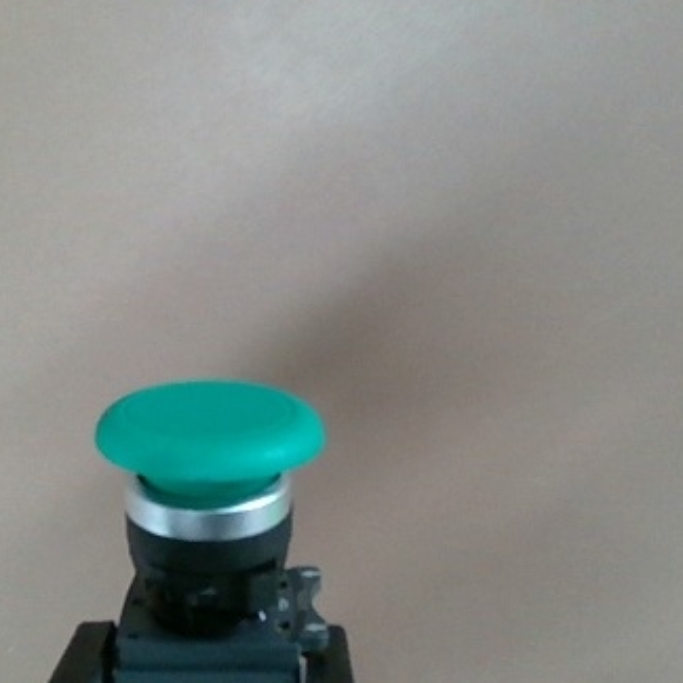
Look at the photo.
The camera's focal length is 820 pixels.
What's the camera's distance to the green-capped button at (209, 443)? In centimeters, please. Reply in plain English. From the lens, the green-capped button at (209, 443) is about 13.6 centimeters away.
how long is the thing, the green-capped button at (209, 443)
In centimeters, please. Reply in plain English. The longest visible dimension of the green-capped button at (209, 443) is 3.9 centimeters.
